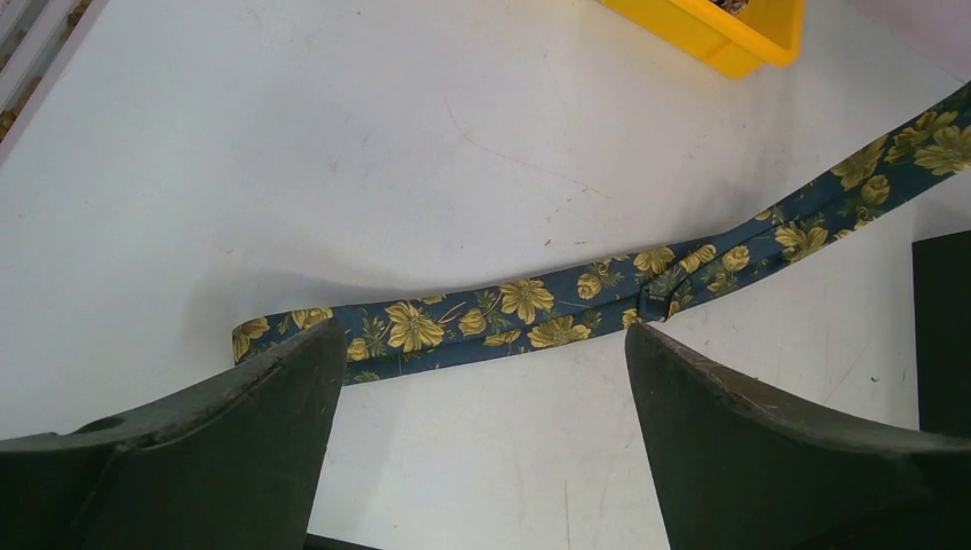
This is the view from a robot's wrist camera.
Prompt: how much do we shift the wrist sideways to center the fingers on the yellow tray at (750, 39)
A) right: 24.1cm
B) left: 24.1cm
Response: A)

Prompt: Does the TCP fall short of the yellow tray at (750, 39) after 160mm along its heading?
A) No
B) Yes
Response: B)

